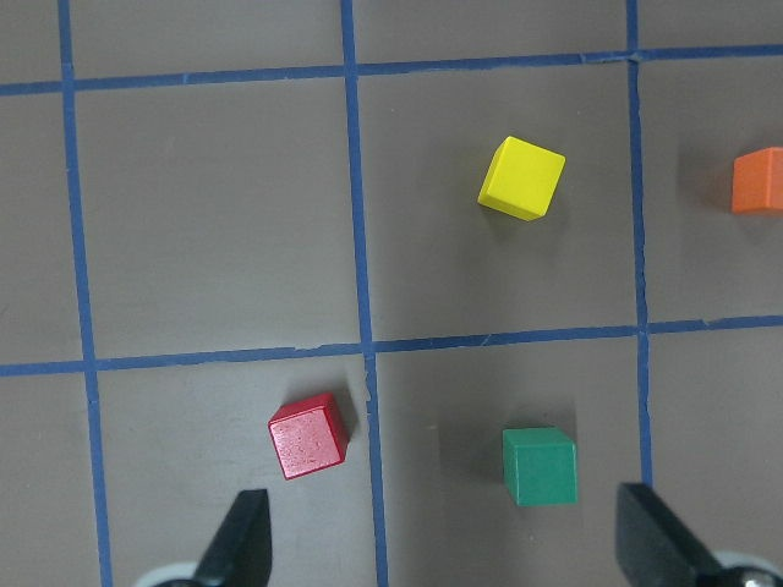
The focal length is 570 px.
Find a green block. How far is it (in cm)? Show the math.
Pixel: (538, 465)
Edge pixels: (538, 426), (542, 505)
Apparent size = sqrt((542 - 538)**2 + (505 - 426)**2) = 79 px
Actual size ~ 6.5 cm
Depth = focal length * actual size / apparent size = 570 * 6.5 / 79 = 46.9 cm
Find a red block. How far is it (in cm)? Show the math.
Pixel: (307, 435)
Edge pixels: (298, 400), (320, 470)
Apparent size = sqrt((320 - 298)**2 + (470 - 400)**2) = 73 px
Actual size ~ 6.1 cm
Depth = focal length * actual size / apparent size = 570 * 6.1 / 73 = 47.6 cm
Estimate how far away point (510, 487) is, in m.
0.473
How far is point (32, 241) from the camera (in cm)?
48.1
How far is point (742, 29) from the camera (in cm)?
49.1
